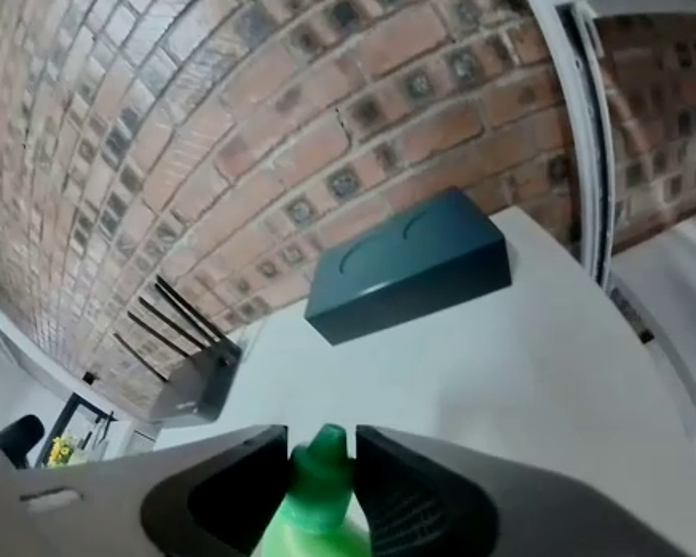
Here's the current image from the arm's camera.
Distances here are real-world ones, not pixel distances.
Question: Tell me how far it is between the spot at pixel column 149, row 388 and the spot at pixel column 304, row 254.
Answer: Roughly 121.1 cm.

Question: Tell me how far it is between the spot at pixel column 158, row 442 and the spot at pixel column 152, row 339.
Answer: Roughly 38.3 cm.

Question: Tell me how far it is between the spot at pixel column 518, row 208 and the spot at pixel column 224, row 149.
Answer: Roughly 45.1 cm.

Question: Tell me the distance between the camera and the spot at pixel column 149, row 388.
Answer: Roughly 91.8 cm.

Question: Does the spot at pixel column 224, row 149 appear deeper in the image than the spot at pixel column 158, row 442?
Answer: Nope.

